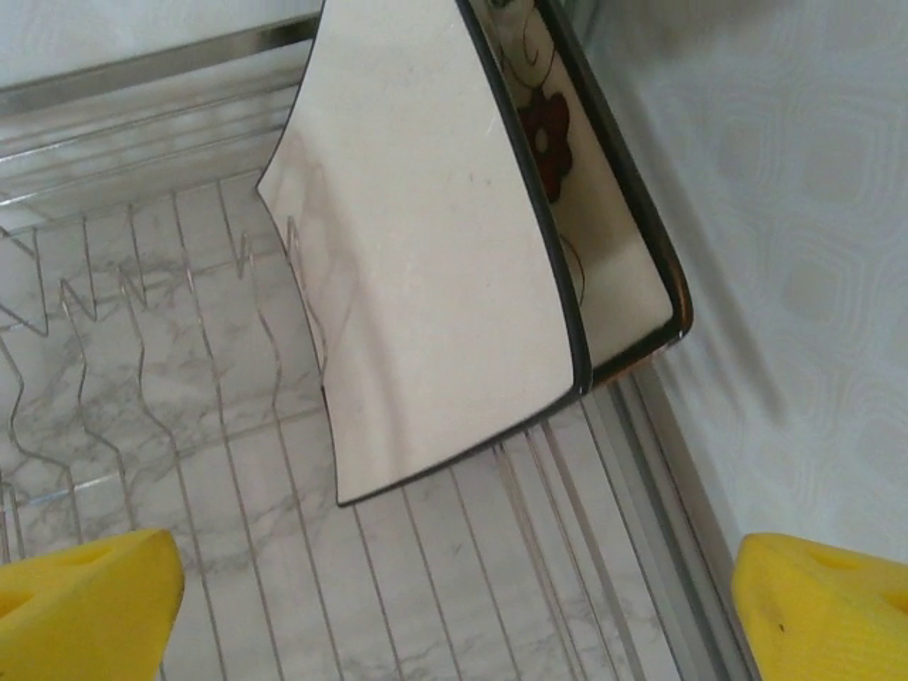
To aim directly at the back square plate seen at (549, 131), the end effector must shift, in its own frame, up.
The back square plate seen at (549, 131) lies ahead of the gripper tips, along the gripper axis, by 0.128 m.
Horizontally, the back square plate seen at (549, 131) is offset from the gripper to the right.
